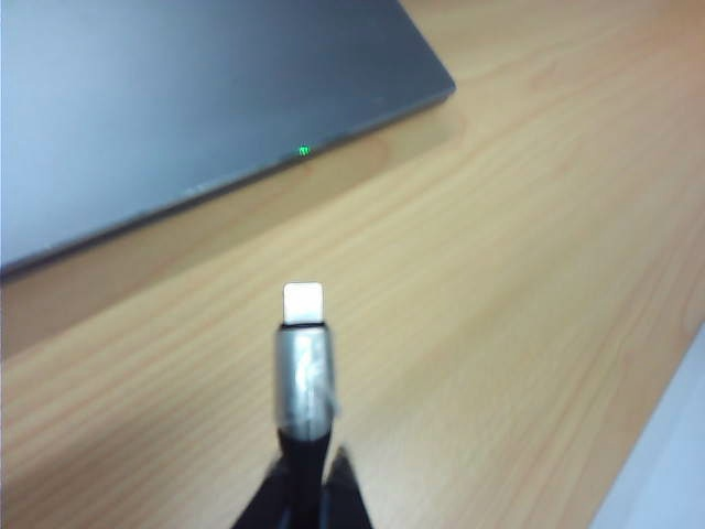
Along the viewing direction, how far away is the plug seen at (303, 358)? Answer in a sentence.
I'd say 8.5 cm.
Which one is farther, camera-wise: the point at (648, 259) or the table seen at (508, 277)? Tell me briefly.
The point at (648, 259).
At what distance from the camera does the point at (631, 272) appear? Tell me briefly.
Roughly 31.3 cm from the viewpoint.
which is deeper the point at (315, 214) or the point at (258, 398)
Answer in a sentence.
The point at (315, 214) is deeper.
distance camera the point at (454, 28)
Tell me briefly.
About 32.1 cm.
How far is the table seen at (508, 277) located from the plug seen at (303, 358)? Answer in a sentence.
The distance is about 19.2 cm.
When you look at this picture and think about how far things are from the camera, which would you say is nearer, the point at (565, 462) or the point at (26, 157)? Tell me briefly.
The point at (26, 157), by the look of it.
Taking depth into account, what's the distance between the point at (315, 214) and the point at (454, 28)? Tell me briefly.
Around 18.6 cm, point to point.
